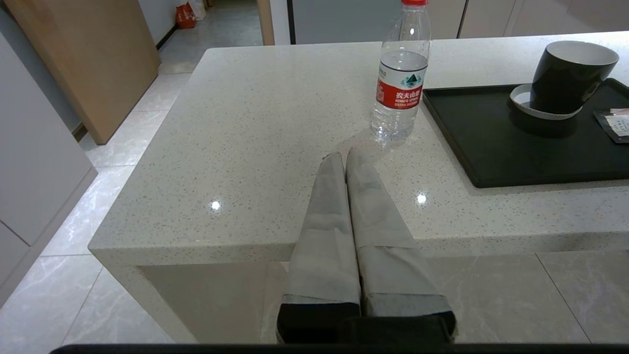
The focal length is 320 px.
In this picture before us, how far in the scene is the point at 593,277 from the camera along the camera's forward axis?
3.979 feet

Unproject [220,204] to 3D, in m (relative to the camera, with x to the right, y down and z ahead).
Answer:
(-0.116, 0.027, 0.404)

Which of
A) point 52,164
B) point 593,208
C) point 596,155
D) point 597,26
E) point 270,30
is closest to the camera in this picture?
point 593,208

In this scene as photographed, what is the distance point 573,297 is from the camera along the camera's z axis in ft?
3.81

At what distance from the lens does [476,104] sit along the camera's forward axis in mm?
543

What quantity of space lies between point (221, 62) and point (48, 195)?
1431 millimetres

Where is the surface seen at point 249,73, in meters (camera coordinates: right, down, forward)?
(-0.135, -0.240, 0.687)

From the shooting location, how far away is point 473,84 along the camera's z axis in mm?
607

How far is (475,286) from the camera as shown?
1.22 metres

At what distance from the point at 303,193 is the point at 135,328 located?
3.857 ft

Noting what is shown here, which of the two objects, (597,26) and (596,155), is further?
(597,26)

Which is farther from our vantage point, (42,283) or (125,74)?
(125,74)

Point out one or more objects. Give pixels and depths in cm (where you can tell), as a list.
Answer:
- black tray (492,147): 45.9 cm
- water bottle (402,73)

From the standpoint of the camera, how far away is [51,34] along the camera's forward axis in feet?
5.56

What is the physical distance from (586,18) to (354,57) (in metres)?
1.40

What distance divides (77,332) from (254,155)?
1.26 m

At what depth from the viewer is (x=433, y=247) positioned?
1.183 ft

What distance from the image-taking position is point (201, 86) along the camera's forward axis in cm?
64.6
